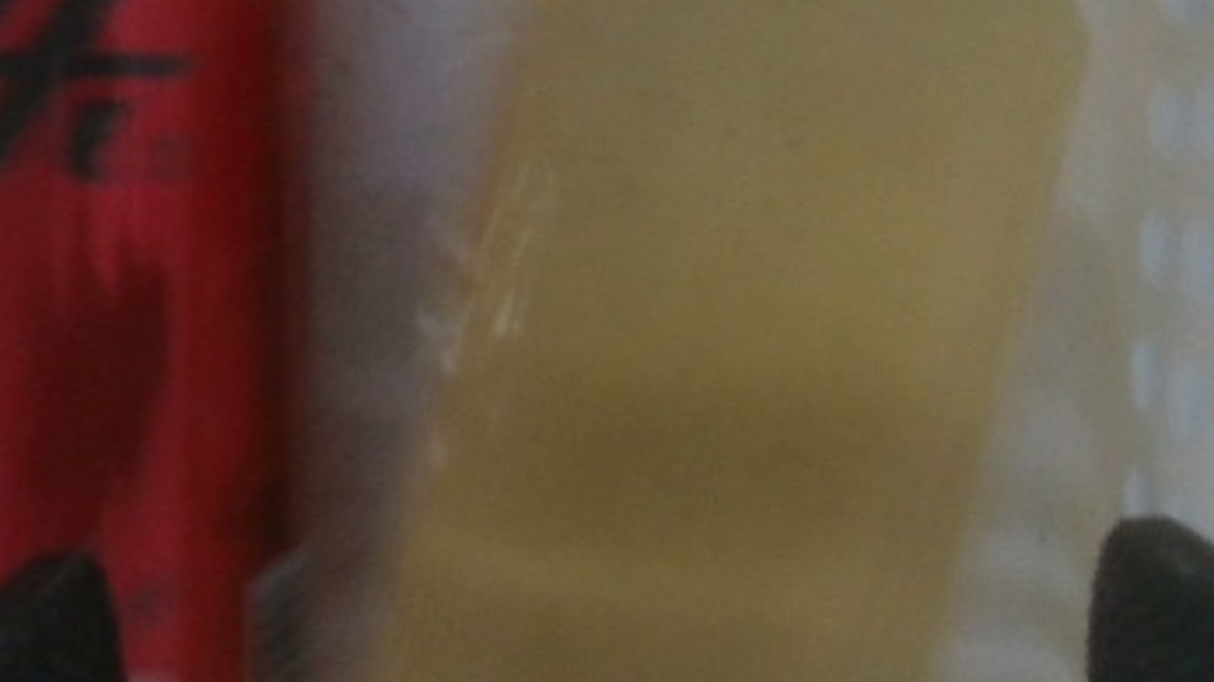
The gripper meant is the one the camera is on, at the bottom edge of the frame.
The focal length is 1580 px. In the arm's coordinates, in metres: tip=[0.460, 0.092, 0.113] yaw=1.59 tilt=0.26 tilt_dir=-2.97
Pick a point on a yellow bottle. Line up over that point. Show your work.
Yellow bottle: pixel (746, 351)
Spot straight below the gripper: (611, 484)
Gap right in the image ≈ 0.015 m
Gap up in the image ≈ 0.015 m
Image right, in the arm's axes = (cos(yaw), sin(yaw)) = (cos(1.59), sin(1.59)) = (-0.019, 1.000)
Image up, in the arm's axes = (-sin(yaw), cos(yaw)) = (-1.000, -0.019)
Move = gap right × image right + gap up × image up = 0.015 × (-0.019, 1.000) + 0.015 × (-1.000, -0.019) = (-0.015, 0.015) m
Goal = tip + move = (0.460, 0.092) + (-0.015, 0.015) = (0.445, 0.107) m
Length of the move = √((-0.015)² + 0.015²) = 0.021 m
Lined up to begin with (within 0.02 m)? 0.021 ≥ 0.02, so no
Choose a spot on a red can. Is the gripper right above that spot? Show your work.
Red can: pixel (50, 218)
Spot straight below the gripper: (611, 484)
Gap right in the image ≈ -0.058 m
Gap up in the image ≈ 0.031 m
Image right, in the arm's axes = (cos(yaw), sin(yaw)) = (cos(1.59), sin(1.59)) = (-0.019, 1.000)
Image up, in the arm's axes = (-sin(yaw), cos(yaw)) = (-1.000, -0.019)
Move = gap right × image right + gap up × image up = -0.058 × (-0.019, 1.000) + 0.031 × (-1.000, -0.019) = (-0.030, -0.059) m
Goal = tip + move = (0.460, 0.092) + (-0.030, -0.059) = (0.430, 0.033) m
Length of the move = √((-0.030)² + (-0.059)²) = 0.066 m
Lined up (within 0.02 m)? 0.066 ≥ 0.02, so no
